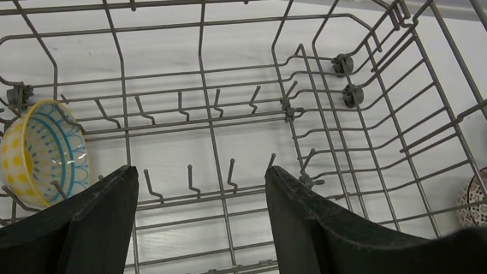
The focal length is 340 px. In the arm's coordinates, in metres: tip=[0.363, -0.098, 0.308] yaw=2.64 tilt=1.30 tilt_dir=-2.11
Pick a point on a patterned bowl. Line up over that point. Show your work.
Patterned bowl: at (43, 147)
Spot straight below the gripper: (186, 239)
Offset right in the image ≈ -0.169 m
Offset up in the image ≈ 0.097 m
Image right, in the arm's axes = (cos(yaw), sin(yaw)) = (cos(2.64), sin(2.64)) = (-0.877, 0.481)
Image up, in the arm's axes = (-sin(yaw), cos(yaw)) = (-0.481, -0.877)
Move = offset right × image right + offset up × image up = -0.169 × (-0.877, 0.481) + 0.097 × (-0.481, -0.877) = (0.102, -0.166) m
New position = tip + move = (0.363, -0.098) + (0.102, -0.166) = (0.465, -0.264) m
Length of the move = √(0.102² + (-0.166)²) = 0.195 m
Already lined up (within 0.02 m)? 0.195 ≥ 0.02, so no
